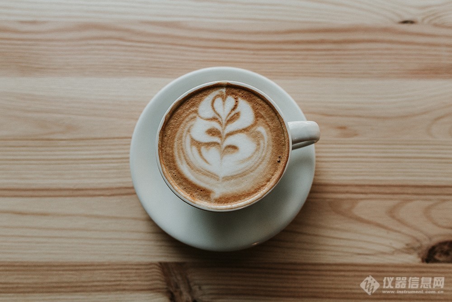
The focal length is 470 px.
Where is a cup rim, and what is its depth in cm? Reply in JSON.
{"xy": [241, 203], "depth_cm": 34.2}
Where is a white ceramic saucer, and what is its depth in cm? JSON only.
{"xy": [215, 222], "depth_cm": 37.4}
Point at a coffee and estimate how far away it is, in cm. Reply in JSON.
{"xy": [223, 146], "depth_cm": 35.1}
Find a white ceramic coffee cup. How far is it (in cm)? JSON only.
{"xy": [295, 137], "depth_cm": 34.8}
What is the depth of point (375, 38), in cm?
43.0
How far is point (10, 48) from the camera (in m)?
0.427
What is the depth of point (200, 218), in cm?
37.6
